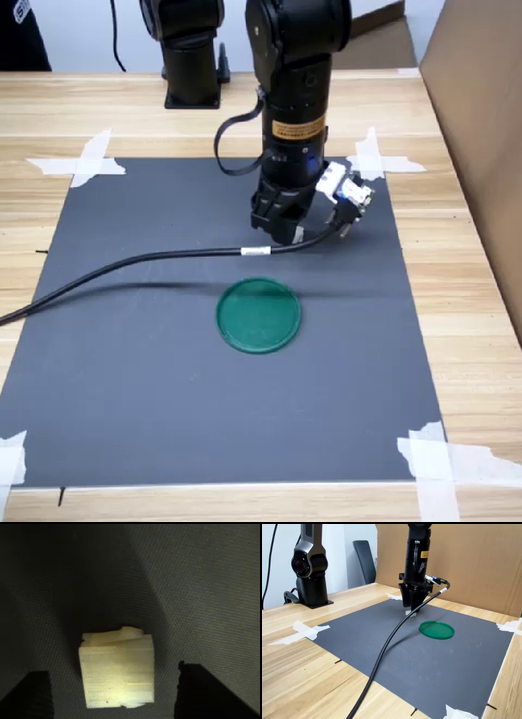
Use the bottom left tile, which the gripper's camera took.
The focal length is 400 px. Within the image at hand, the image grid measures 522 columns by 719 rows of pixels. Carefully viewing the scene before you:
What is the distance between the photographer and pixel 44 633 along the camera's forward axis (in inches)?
5.11

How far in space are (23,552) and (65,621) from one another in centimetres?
2.5

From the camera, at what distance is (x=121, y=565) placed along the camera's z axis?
0.120 metres

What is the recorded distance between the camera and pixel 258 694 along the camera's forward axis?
0.142m

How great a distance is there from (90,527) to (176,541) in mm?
25

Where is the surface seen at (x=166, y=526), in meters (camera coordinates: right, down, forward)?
(0.010, -0.027, 0.115)

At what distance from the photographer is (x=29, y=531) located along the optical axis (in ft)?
0.379

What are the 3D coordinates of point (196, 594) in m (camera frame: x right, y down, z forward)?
(0.020, -0.008, 0.124)

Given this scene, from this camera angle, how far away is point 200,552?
119 mm

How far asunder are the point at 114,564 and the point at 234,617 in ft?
0.138

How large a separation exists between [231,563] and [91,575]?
0.042 m

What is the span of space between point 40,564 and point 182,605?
0.046 meters

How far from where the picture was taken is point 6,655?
133 millimetres

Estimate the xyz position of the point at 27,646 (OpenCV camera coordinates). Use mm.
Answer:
(-34, 8, 132)

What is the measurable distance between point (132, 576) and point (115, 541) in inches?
0.47

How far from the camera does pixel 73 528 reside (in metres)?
0.116

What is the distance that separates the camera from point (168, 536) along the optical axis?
0.116 meters

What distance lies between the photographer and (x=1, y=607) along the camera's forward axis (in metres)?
0.125
